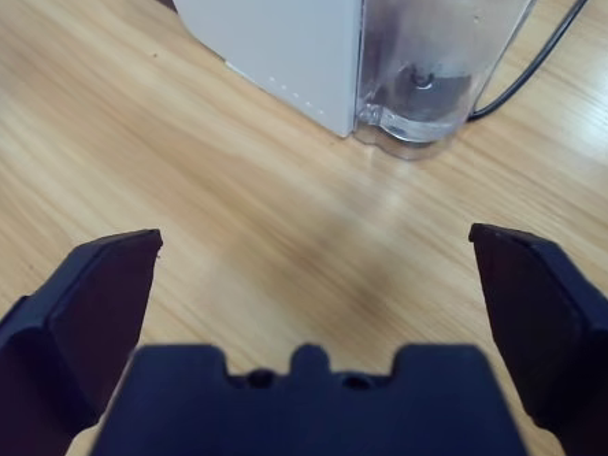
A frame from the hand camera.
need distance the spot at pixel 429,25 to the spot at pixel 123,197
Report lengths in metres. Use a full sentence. The vector from the spot at pixel 429,25 to the spot at pixel 123,197 has a length of 0.241 metres.
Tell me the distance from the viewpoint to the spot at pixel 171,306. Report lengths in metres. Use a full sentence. Looking through the camera, the spot at pixel 171,306 is about 0.283 metres away.
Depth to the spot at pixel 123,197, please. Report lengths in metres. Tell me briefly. The spot at pixel 123,197 sits 0.315 metres from the camera.
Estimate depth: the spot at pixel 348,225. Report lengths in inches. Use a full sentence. The spot at pixel 348,225 appears at a camera distance of 11.6 inches.
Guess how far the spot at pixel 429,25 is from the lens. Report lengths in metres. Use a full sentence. Along the camera's viewing axis, the spot at pixel 429,25 is 0.196 metres out.
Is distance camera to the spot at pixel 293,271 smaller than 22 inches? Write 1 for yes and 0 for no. 1
